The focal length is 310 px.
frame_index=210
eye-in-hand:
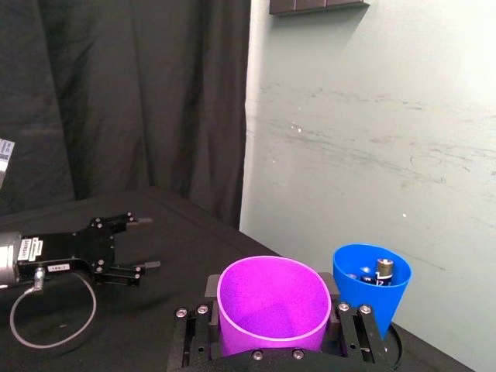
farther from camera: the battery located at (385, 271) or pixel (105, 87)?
pixel (105, 87)

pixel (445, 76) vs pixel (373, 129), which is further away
pixel (373, 129)

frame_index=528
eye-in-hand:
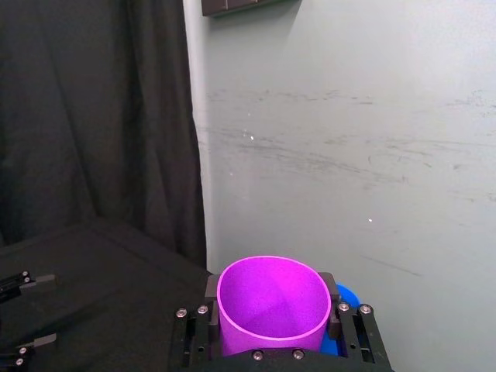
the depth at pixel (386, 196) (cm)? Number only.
59.8

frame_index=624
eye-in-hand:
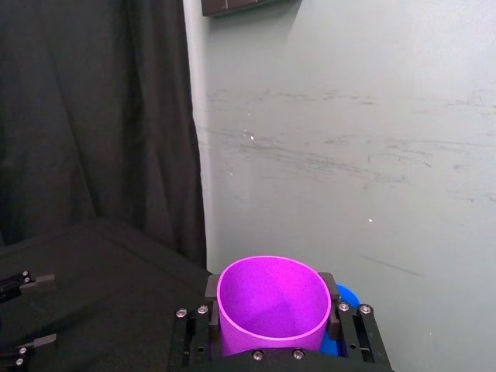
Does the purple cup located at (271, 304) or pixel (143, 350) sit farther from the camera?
pixel (143, 350)

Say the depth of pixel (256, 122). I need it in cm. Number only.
77.0

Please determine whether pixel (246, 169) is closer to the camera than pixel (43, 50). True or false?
false

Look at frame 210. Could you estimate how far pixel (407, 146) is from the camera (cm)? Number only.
65.9

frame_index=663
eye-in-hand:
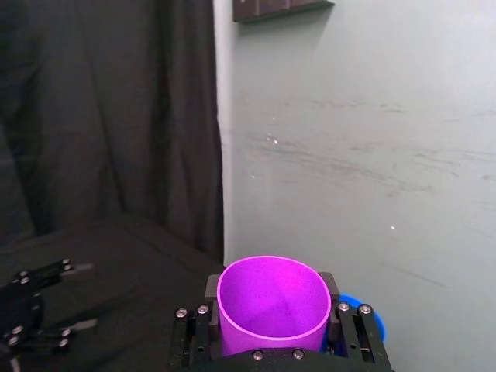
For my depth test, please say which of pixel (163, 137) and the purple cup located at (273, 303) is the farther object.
pixel (163, 137)

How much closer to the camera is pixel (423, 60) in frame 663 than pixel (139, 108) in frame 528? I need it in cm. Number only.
28.2

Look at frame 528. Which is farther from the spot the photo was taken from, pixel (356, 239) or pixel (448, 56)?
pixel (356, 239)

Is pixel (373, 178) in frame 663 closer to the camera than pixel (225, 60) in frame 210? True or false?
true

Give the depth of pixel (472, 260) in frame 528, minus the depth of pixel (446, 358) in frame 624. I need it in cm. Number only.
-8.3

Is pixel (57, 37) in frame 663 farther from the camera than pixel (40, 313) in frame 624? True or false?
true

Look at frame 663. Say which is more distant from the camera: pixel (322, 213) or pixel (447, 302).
pixel (322, 213)

